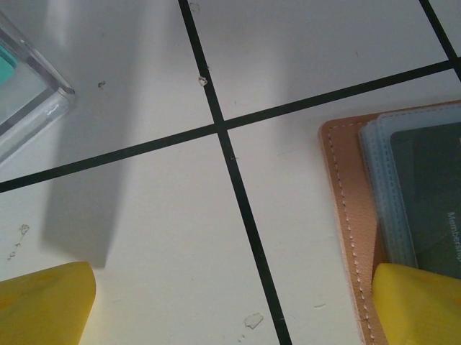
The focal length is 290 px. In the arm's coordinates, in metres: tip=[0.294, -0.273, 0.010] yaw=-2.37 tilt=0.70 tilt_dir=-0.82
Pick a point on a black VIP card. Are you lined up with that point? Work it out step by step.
Black VIP card: pixel (426, 154)
Spot straight below the gripper: (232, 275)
Gap right in the picture ≈ 0.066 m
Gap up in the picture ≈ 0.041 m
Picture right, in the arm's axes = (cos(yaw), sin(yaw)) = (cos(-2.37), sin(-2.37)) = (-0.717, -0.697)
Picture up, in the arm's axes = (-sin(yaw), cos(yaw)) = (0.697, -0.717)
Move = gap right · picture right + gap up · picture up = 0.066 · (-0.717, -0.697) + 0.041 · (0.697, -0.717) = (-0.019, -0.075) m
Target = tip + move = (0.294, -0.273) + (-0.019, -0.075) = (0.275, -0.348) m
Distance to move = √((-0.019)² + (-0.075)²) = 0.077 m
Lined up (within 0.02 m)? 0.077 ≥ 0.02, so no
